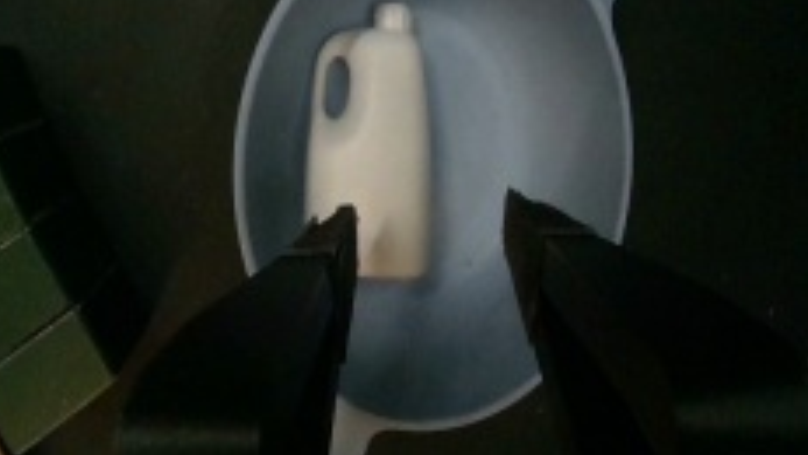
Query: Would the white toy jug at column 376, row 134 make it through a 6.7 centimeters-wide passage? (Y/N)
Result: Y
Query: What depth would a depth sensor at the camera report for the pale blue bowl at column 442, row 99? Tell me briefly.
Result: It's roughly 20.6 centimeters from the lens.
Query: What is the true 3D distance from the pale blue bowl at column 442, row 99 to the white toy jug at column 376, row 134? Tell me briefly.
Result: Around 3.6 centimeters, point to point.
